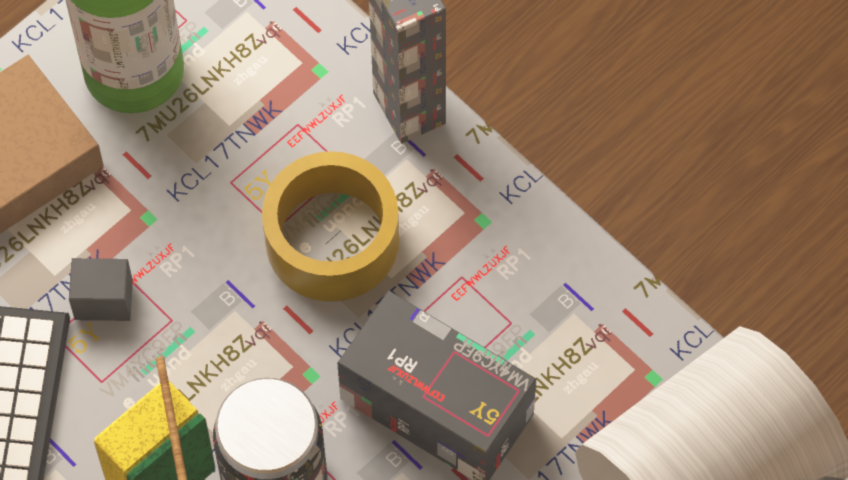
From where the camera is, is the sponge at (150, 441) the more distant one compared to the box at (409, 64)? No.
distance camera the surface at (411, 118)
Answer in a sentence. It's roughly 221 cm from the lens.
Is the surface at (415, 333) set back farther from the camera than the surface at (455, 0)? No.
